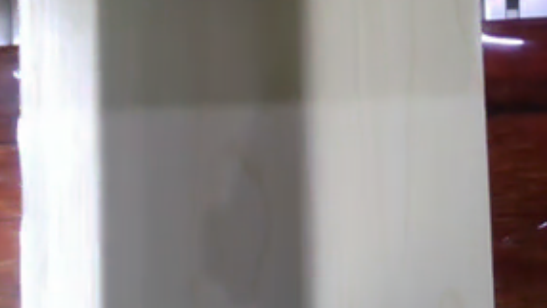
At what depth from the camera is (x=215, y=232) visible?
310 millimetres

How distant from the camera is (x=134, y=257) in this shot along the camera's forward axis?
1.033ft

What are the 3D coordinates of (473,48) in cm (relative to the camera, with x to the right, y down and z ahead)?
(7.0, -3.7, 30.0)

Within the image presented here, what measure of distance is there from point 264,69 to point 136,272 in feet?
0.28

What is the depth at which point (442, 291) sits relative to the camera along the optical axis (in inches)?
11.48

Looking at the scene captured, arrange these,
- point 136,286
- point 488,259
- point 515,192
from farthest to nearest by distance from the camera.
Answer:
point 515,192
point 136,286
point 488,259

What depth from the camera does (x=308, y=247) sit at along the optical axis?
30.2 cm

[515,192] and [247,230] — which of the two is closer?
[247,230]

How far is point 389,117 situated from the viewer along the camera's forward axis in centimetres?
30.2

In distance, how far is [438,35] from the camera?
30.3 cm

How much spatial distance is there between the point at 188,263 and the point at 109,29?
8.8 centimetres

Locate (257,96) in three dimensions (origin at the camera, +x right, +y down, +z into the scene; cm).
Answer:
(-0.5, -2.0, 31.2)

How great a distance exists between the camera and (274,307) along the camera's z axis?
0.993 ft

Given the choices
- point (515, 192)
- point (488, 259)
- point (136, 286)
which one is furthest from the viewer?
point (515, 192)

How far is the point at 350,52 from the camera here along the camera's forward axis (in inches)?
12.11

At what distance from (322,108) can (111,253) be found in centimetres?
9.0

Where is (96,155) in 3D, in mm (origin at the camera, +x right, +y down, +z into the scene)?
(-62, 1, 322)

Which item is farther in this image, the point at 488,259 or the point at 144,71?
the point at 144,71

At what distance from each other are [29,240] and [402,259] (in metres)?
0.13

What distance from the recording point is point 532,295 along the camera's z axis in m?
0.53

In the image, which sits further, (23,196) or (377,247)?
(23,196)

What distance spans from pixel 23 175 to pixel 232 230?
7.8 centimetres

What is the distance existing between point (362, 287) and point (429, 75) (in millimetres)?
78
